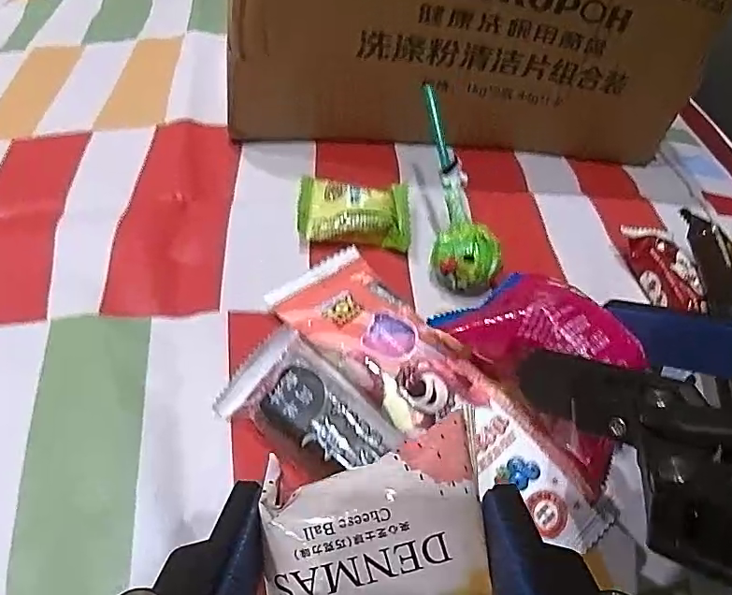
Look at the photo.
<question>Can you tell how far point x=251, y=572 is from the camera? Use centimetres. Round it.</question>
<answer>10</answer>
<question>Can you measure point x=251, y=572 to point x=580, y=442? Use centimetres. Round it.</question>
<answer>10</answer>
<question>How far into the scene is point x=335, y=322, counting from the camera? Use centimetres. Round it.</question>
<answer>18</answer>
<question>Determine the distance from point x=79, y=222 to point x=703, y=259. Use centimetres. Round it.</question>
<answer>25</answer>
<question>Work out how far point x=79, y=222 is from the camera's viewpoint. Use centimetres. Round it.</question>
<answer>21</answer>
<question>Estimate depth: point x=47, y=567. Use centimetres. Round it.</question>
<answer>12</answer>
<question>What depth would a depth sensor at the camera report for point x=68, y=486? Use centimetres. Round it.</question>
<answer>14</answer>
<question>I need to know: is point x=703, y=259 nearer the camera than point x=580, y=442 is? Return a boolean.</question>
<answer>False</answer>
